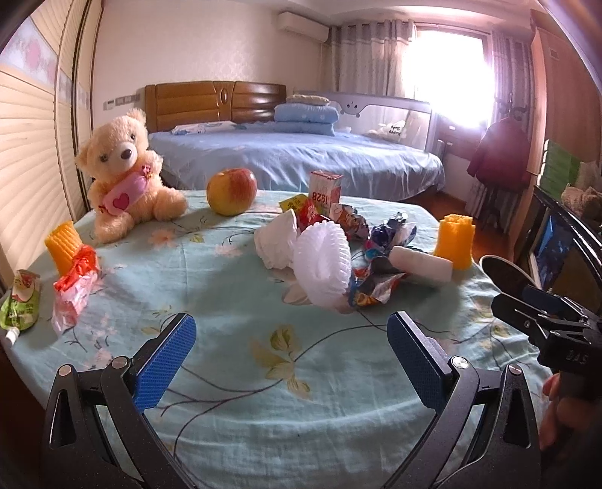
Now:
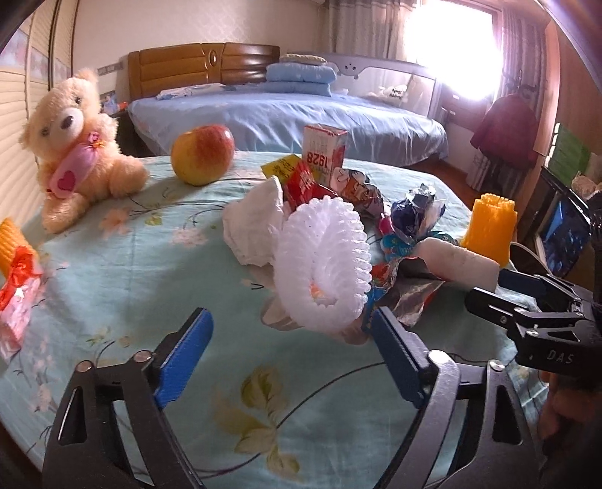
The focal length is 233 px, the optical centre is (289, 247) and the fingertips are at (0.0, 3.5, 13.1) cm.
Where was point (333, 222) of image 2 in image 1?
[327, 236]
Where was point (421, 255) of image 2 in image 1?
[388, 257]
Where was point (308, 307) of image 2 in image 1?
[314, 291]
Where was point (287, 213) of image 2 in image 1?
[299, 234]
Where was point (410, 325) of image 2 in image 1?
[384, 302]
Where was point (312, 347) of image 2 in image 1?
[317, 315]
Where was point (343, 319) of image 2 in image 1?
[336, 299]
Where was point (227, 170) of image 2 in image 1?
[251, 205]
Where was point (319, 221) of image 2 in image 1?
[319, 235]
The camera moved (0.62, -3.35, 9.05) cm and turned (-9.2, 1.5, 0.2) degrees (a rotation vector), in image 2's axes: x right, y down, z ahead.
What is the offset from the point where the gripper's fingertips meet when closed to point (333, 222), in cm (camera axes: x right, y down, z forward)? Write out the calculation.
In image 1: (327, 236)
Lens distortion: small
With the camera's turn undone = (327, 236) rotated by (9.2, -1.5, -0.2) degrees = (321, 198)
Shift in y = 198 − 222 = -24 px
Pixels from centre = 198 − 247 = -49 px
Depth = (focal length × move down − pixels from centre × move ahead) ÷ shift = (233 × (-3.35) − (-49) × 9.05) ÷ (-24) = (-780.55 − (-443.45)) ÷ (-24) = -337.1 ÷ (-24) = 14.0 cm
Right of the camera = (x − centre x) × depth ÷ focal length = (333 − 289) × 14.0 ÷ 233 = 2.6 cm
Down from the camera = (y − centre y) × depth ÷ focal length = (222 − 247) × 14.0 ÷ 233 = -1.5 cm
Offset = (right, down, depth) − fingertips = (2.6, -1.5, 14.0) − (0.0, 3.5, 13.1) = (2.6, -5.0, 0.9) cm
Between the fingers? no
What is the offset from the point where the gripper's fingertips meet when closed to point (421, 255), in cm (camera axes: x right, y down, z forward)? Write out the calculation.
In image 1: (388, 257)
Lens distortion: too large to triangulate
Depth by eye ≈ 15.7 cm
Right of the camera ≈ 10.1 cm
Down from the camera ≈ 0.6 cm
Offset = (right, down, depth) − fingertips = (10.1, 0.6, 15.7) − (0.0, 3.5, 13.1) = (10.1, -2.9, 2.6) cm
Between the fingers? no
